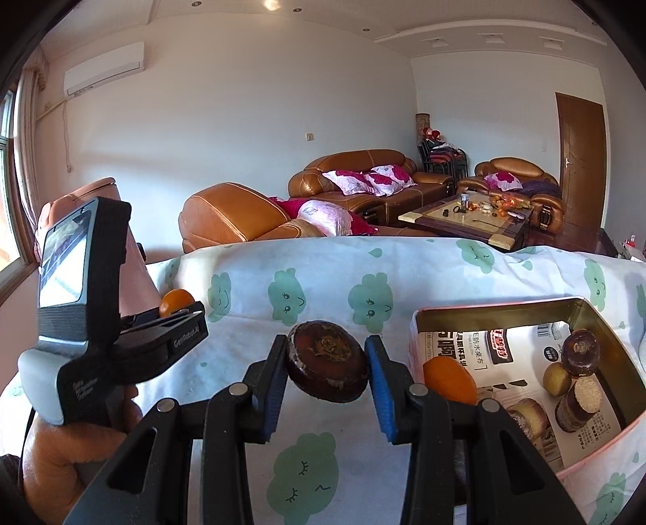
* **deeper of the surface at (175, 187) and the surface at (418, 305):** The surface at (175, 187).
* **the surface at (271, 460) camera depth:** 13 cm.
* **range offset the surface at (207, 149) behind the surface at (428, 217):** 36 cm.
